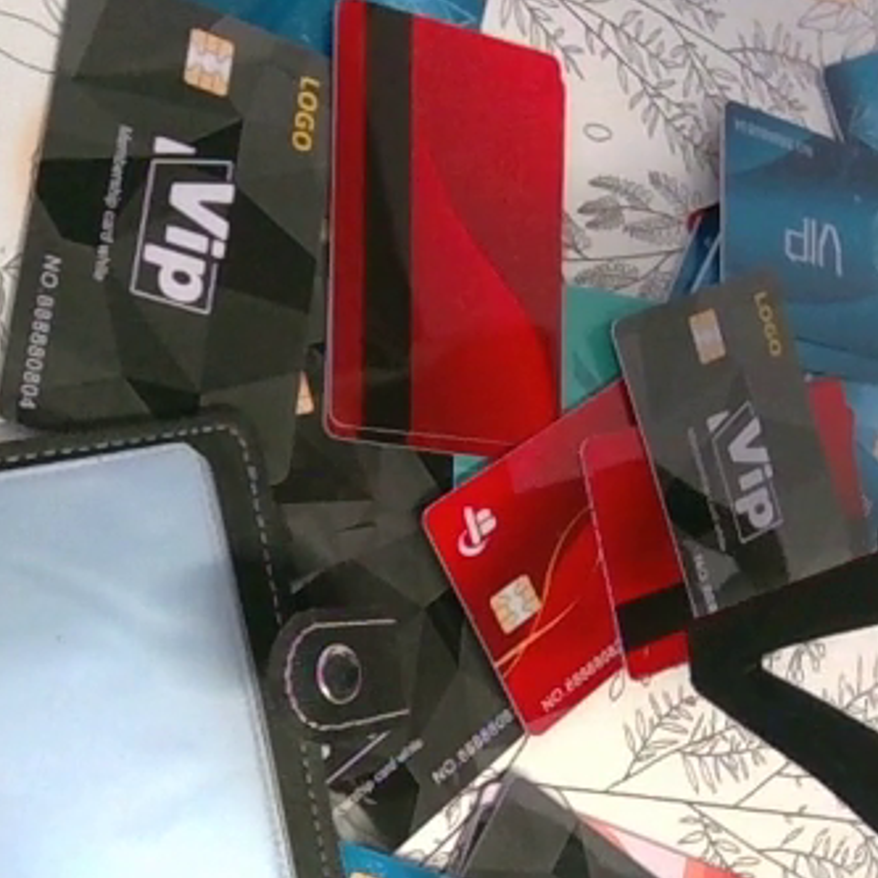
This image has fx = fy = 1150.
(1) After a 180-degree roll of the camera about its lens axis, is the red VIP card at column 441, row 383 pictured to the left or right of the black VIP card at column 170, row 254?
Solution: left
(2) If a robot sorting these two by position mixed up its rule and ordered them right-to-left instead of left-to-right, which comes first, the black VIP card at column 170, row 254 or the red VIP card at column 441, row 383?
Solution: the red VIP card
